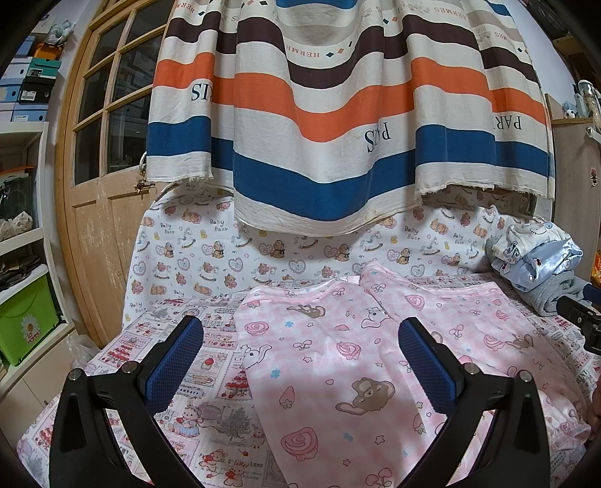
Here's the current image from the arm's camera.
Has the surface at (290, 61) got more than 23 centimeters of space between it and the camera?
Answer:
Yes.
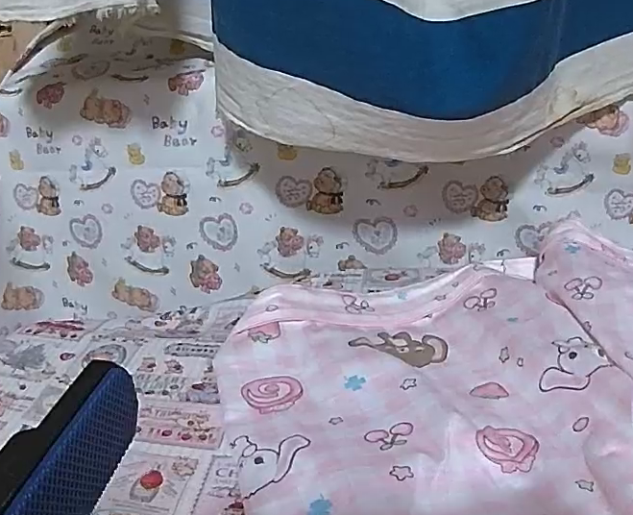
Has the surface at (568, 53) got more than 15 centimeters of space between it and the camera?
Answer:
Yes.
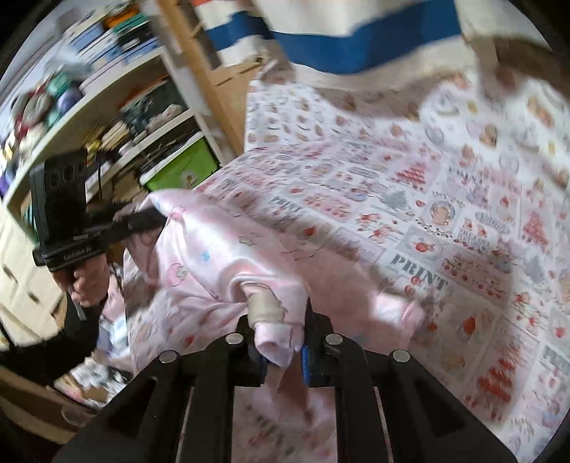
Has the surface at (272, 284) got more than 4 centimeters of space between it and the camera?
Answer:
Yes.
